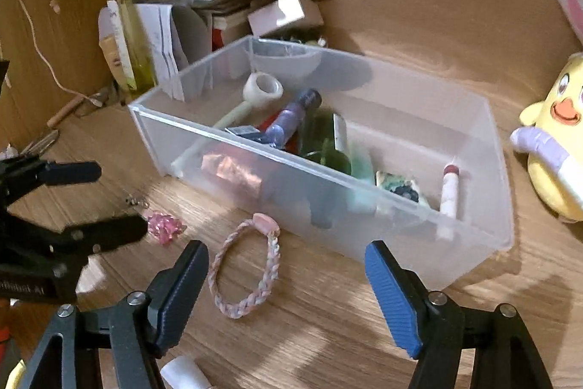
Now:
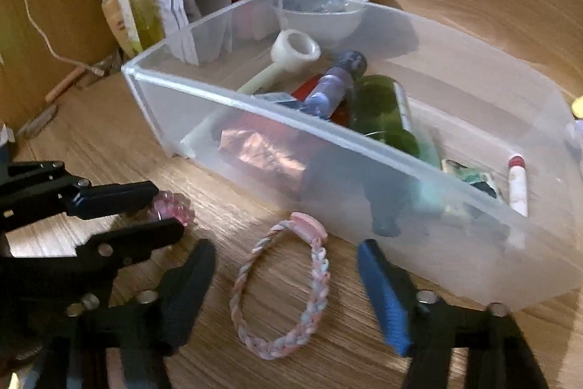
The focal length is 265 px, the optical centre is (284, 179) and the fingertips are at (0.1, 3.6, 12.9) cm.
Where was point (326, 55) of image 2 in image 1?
[289, 91]
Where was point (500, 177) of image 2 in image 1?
[435, 182]
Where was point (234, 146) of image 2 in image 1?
[212, 167]
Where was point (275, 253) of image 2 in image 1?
[242, 243]
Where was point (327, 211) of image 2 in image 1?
[279, 212]
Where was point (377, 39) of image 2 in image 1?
[333, 76]
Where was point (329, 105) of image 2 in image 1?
[284, 135]
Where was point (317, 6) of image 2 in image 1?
[282, 51]
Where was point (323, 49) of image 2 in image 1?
[285, 87]
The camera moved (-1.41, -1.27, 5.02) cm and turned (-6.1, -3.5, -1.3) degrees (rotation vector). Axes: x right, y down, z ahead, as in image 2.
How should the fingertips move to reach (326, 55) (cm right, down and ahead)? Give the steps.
Same point in image 1: (289, 91)
Lens distortion: too large to triangulate
Depth by eye: about 22.6 cm
Right of the camera: about 3.9 cm
Down from the camera: about -11.5 cm
Offset = (right, down, depth) - fingertips = (3.9, -11.5, 22.6) - (0.1, 3.6, 12.9) = (3.8, -15.1, 9.7) cm
Would closing now pinch that exact spot? no
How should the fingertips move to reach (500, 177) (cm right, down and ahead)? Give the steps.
Same point in image 1: (435, 182)
Lens distortion: too large to triangulate
Depth by eye: about 15.0 cm
Right of the camera: about 16.3 cm
Down from the camera: about -0.2 cm
Offset = (right, down, depth) - fingertips = (16.3, -0.2, 15.0) - (0.1, 3.6, 12.9) = (16.2, -3.8, 2.1) cm
Would closing now pinch that exact spot? no
